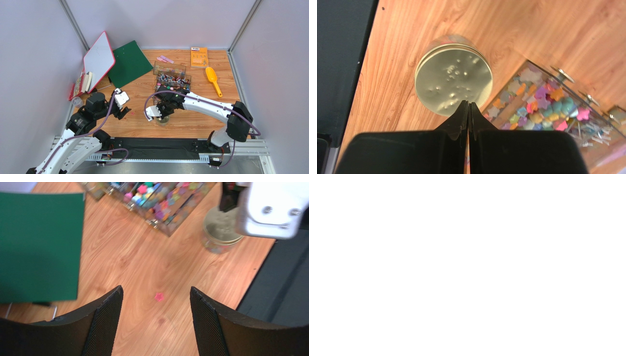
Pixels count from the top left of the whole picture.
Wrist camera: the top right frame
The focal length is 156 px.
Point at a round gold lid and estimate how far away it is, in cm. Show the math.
Pixel: (454, 84)
Opposite edges: (416, 90), (489, 68)
Size in the image = sqrt((489 - 416)^2 + (90 - 68)^2) = 76 px
Actual size ≈ 7.8 cm
Depth = focal length * actual size / size in the image = 156 * 7.8 / 76 = 16.0 cm
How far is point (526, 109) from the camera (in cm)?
27.3
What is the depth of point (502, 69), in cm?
24.1
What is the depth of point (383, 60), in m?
0.20
